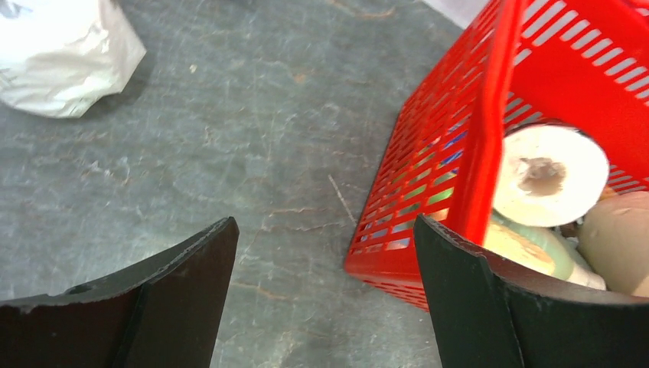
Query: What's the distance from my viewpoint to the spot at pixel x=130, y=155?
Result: 33.2cm
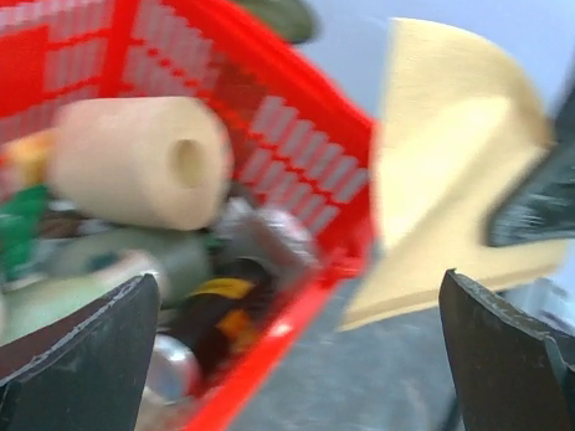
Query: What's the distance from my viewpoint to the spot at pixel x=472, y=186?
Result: 20.1cm
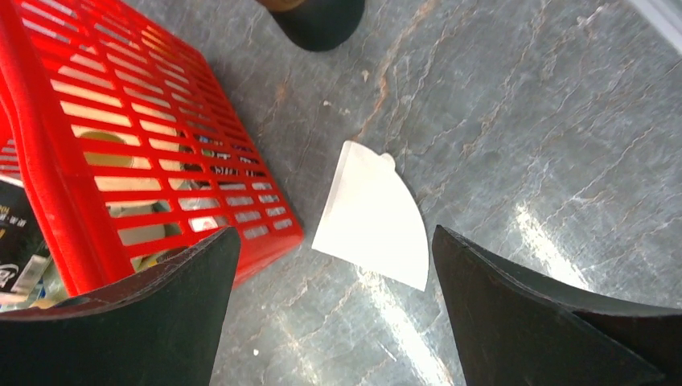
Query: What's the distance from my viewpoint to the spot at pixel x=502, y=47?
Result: 28.7cm
